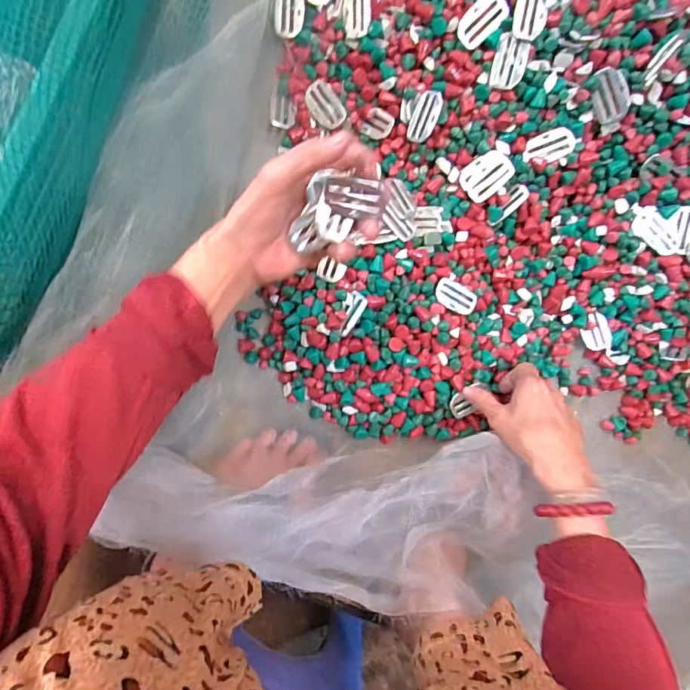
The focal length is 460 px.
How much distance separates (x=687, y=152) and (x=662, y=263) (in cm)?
10.6

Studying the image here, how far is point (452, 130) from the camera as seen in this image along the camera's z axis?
0.446 m

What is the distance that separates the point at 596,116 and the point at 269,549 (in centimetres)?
47.9

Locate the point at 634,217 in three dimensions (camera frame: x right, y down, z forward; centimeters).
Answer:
(29.2, -12.8, 46.2)

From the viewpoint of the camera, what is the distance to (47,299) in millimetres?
355

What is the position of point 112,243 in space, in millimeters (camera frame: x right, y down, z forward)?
(-178, -78, 352)

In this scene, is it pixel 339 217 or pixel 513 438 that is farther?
pixel 513 438

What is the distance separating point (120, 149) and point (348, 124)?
0.727 feet

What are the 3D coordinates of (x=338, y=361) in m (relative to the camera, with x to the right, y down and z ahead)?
(-0.007, 0.017, 0.467)

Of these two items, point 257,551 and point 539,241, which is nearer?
point 257,551

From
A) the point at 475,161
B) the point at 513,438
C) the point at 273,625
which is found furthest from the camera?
the point at 273,625

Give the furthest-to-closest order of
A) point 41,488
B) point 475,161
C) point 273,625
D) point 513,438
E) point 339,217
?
point 273,625 → point 475,161 → point 513,438 → point 339,217 → point 41,488

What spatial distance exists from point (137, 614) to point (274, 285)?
32.0 cm

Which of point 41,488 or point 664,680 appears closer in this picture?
point 41,488

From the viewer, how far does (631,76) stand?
16.17 inches

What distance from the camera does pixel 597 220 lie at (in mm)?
467

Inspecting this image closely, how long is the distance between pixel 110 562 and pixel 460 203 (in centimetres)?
57.7

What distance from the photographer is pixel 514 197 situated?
463mm

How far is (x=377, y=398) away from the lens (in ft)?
1.578

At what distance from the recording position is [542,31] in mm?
409

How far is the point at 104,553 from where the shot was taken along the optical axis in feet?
1.787

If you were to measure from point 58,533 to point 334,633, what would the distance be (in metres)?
0.437

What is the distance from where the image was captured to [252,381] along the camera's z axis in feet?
1.570
